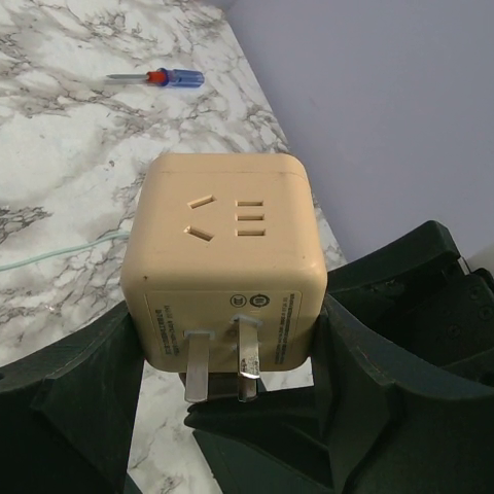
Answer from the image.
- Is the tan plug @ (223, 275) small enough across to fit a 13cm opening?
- yes
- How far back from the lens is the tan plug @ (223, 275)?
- 10.6cm
